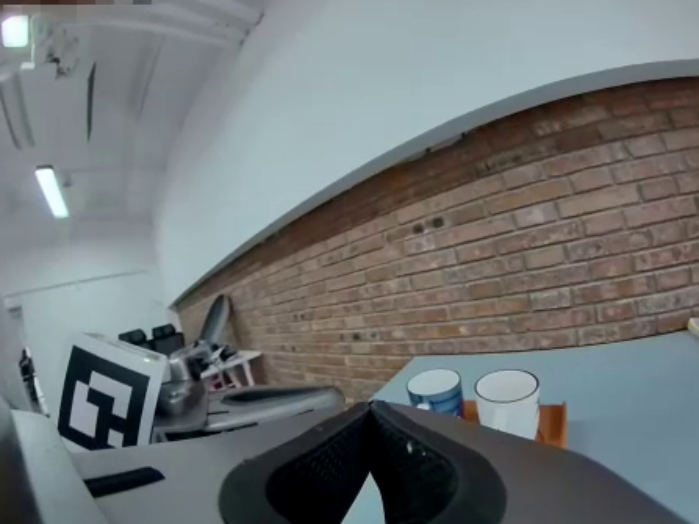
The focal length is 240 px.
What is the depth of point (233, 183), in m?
1.150
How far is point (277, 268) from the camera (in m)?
1.246
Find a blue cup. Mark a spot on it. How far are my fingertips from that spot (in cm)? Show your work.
Where the fingertips would meet: pixel (353, 403), depth ≈ 10.7 cm
Blue cup: pixel (433, 393), depth ≈ 29.2 cm
Ahead = object depth - fingertip depth = 29.2 - 10.7 = 18.5 cm
Right of the fingertips ≈ 9.3 cm
Down from the fingertips ≈ 8.1 cm
Total distance = √(ahead² + right² + down²) = √(18.5² + 9.3² + 8.1²) = 22.2 cm
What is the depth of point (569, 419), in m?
0.315
